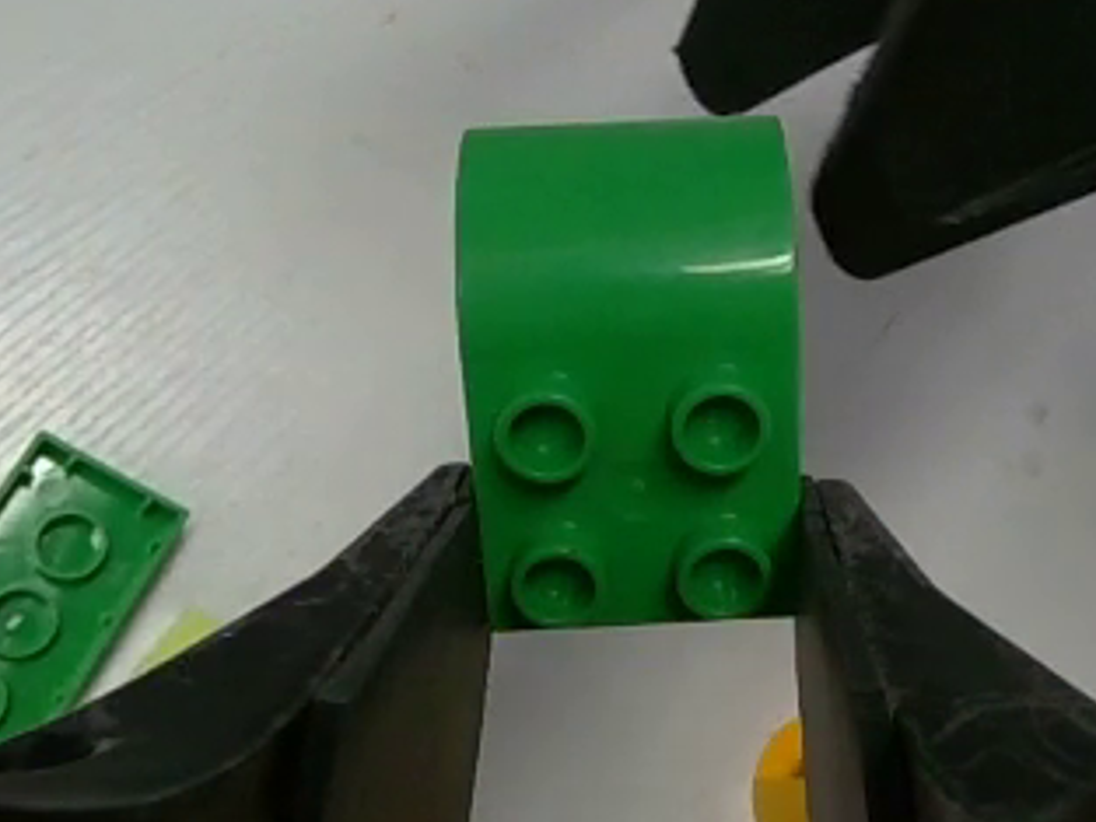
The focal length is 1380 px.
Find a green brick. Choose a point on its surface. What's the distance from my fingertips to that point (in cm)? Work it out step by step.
Where the fingertips would meet: at (645, 507), depth ≈ 14.9 cm
Green brick: at (635, 341), depth ≈ 12.7 cm
Ahead = object depth − fingertip depth = 12.7 − 14.9 = -2.2 cm
Right of the fingertips ≈ 0.0 cm
Down from the fingertips ≈ -1.8 cm
Distance = √(ahead² + right² + down²) = √((-2.2)² + 0.0² + (-1.8)²) = 2.8 cm
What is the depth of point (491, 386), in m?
0.128
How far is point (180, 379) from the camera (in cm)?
28.4
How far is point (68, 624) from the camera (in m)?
0.257
